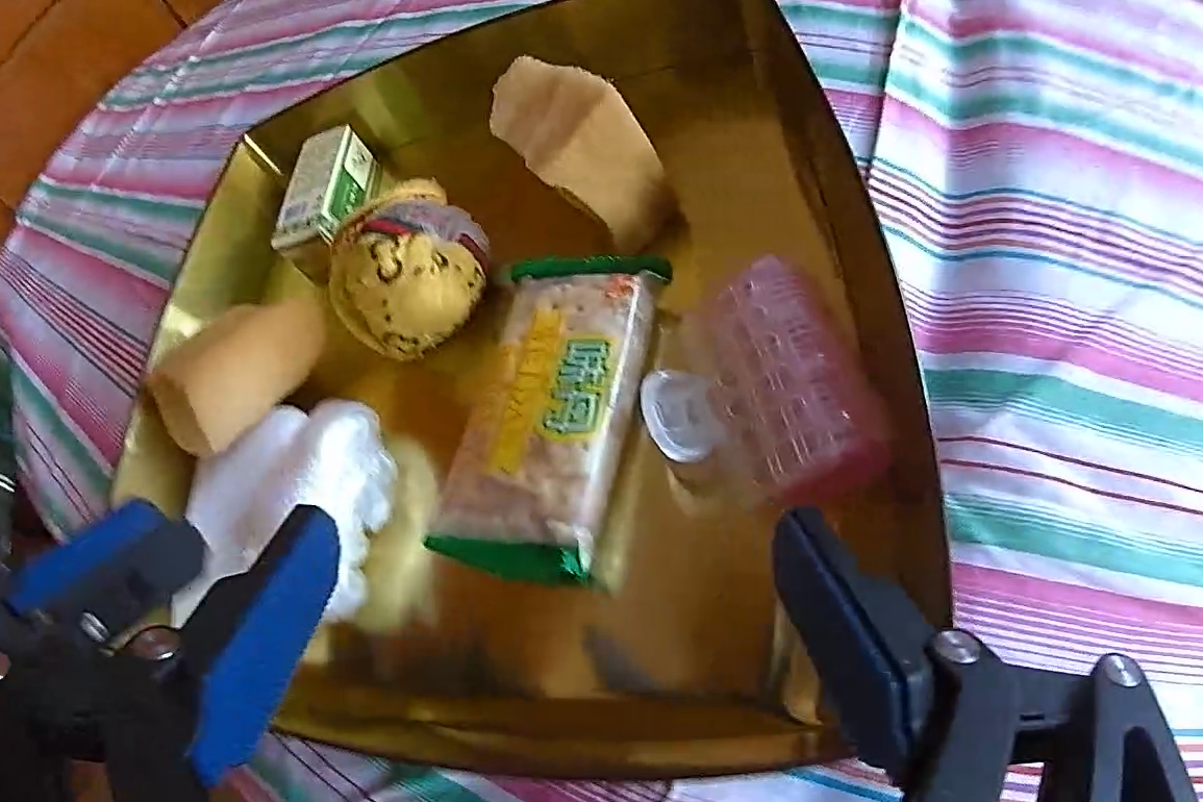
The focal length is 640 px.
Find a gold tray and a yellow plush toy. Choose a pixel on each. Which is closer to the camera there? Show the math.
Gold tray: at (681, 671), depth ≈ 16.5 cm
Yellow plush toy: at (409, 261), depth ≈ 21.7 cm
Depths: 16.5 < 21.7
Closer to the camera: gold tray
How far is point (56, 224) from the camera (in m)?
0.519
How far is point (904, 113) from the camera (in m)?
0.230
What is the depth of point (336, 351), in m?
0.271
